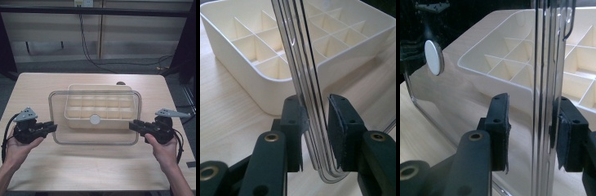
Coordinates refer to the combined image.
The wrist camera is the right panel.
Operator: distance the surface at <584, 146> and the surface at <466, 149>
Robot: 1.9 in
Operator: Camera-to-surface at <556, 66> range?
Robot: 2.8 in
Operator: Tell me the distance from the viewpoint to the surface at <553, 87>.
Robot: 2.9 in
Operator: Quick check: how far is the surface at <548, 11> from the surface at <444, 168>?
Robot: 2.7 in
